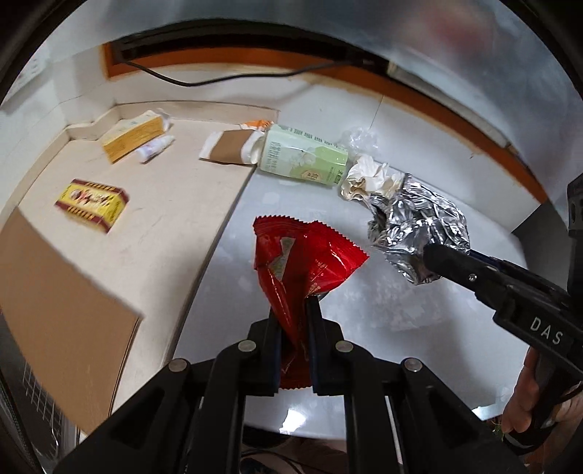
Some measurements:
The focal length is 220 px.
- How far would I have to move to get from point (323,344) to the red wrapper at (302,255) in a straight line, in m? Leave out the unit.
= 0.051
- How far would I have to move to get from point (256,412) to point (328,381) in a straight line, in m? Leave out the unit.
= 0.154
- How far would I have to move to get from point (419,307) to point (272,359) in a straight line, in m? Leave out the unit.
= 0.236
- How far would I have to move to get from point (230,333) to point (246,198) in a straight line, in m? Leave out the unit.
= 0.165
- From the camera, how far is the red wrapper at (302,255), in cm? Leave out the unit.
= 11.8
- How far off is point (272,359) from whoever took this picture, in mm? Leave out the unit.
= 72
